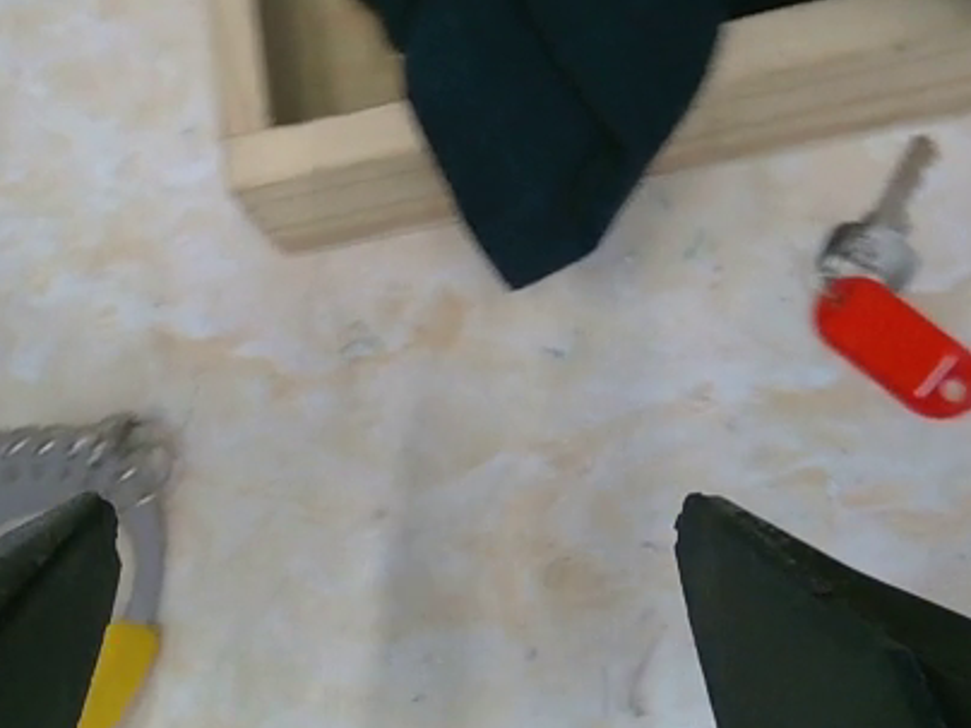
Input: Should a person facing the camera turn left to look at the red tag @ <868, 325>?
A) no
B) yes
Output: B)
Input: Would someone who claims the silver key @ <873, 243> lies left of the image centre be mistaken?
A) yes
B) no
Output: A)
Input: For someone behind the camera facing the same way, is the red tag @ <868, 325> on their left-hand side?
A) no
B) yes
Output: A)
